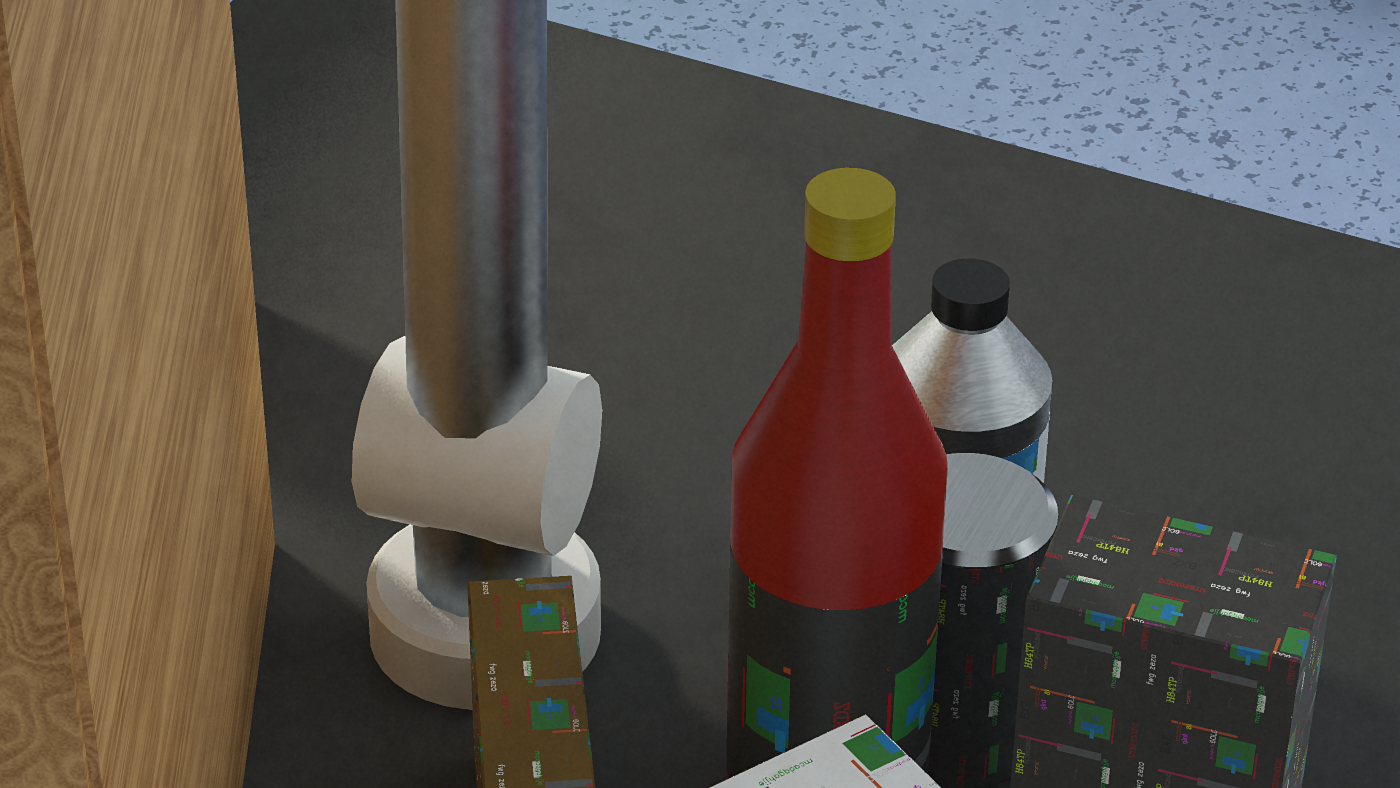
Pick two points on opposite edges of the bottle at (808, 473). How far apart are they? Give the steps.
Real size ≈ 7.5 cm
Endpoints: (732, 472), (946, 477)
Apparent size = sqrt((946 - 732)^2 + (477 - 472)^2) = 214 px
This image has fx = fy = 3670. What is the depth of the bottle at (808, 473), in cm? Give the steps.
Distance from the camera = focal length * real size / apparent size = 3670 * 7.5 / 214 = 128.6 cm
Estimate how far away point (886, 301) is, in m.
1.240
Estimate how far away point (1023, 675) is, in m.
1.303
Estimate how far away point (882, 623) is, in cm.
129.2
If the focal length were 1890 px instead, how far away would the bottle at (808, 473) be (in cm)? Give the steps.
Distance from the camera = focal length * real size / apparent size = 1890 * 7.5 / 214 = 66.2 cm
